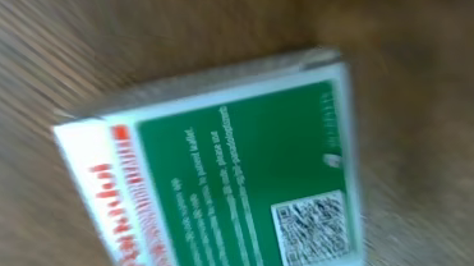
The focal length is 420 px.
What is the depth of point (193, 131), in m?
0.070
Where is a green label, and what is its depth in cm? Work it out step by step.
Position in the image: (245, 155)
Opposite edges: (163, 206), (343, 167)
Span in pixels = sqrt((343 - 163)**2 + (206 - 167)**2) = 184 px
Real span ~ 3.3 cm
Depth = focal length * real span / span in pixels = 420 * 3.3 / 184 = 7.5 cm
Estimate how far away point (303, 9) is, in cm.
8.9
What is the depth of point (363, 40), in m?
0.092
